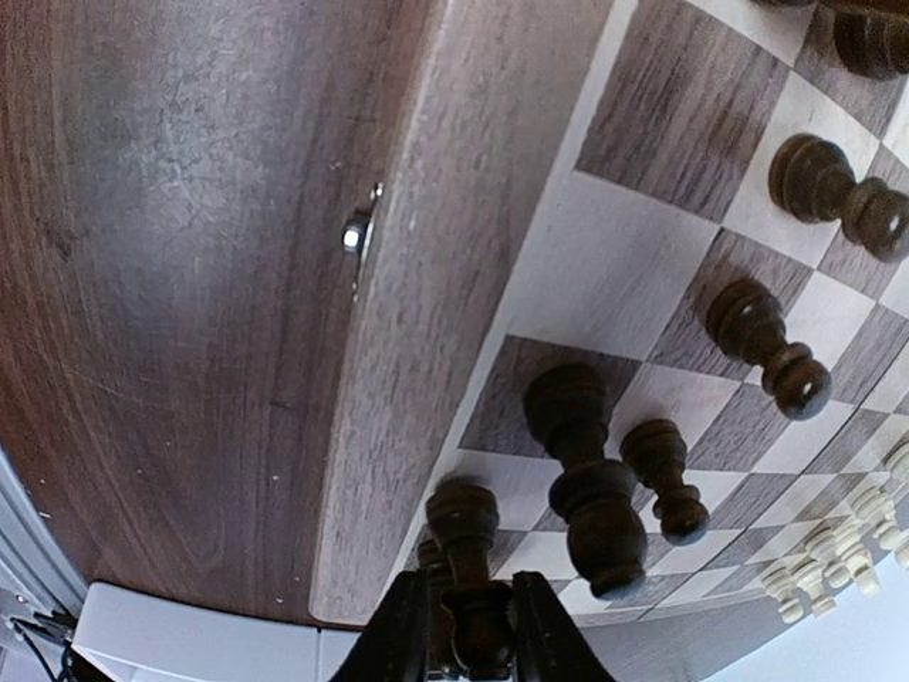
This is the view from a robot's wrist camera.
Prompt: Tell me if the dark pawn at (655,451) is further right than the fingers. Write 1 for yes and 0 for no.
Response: 1

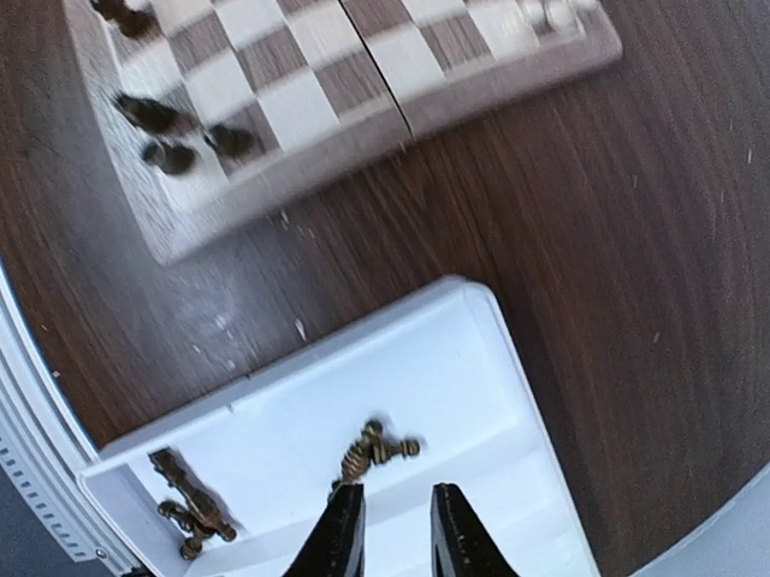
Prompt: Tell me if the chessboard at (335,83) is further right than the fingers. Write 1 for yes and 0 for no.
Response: 0

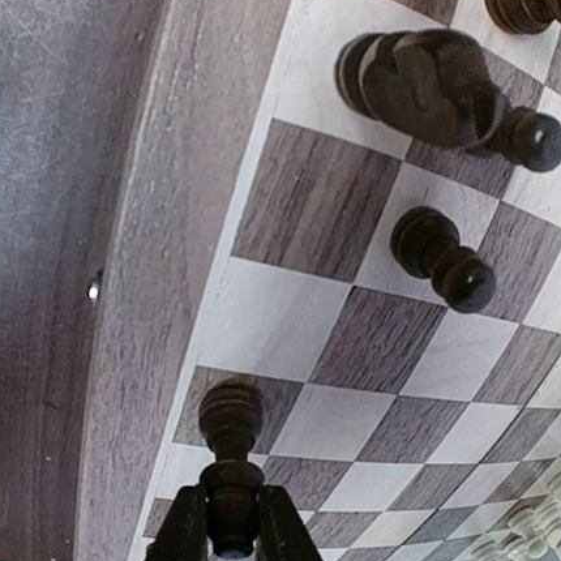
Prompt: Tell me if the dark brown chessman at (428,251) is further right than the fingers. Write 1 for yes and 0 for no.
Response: 1

